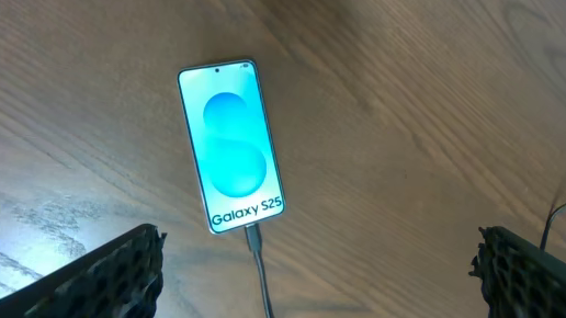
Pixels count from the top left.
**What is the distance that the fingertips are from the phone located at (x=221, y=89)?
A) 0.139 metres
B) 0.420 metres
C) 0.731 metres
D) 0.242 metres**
D)

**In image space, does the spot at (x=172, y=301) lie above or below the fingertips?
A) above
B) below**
B)

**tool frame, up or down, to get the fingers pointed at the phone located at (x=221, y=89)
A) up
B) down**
B)

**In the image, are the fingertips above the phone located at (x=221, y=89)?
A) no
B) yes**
A)

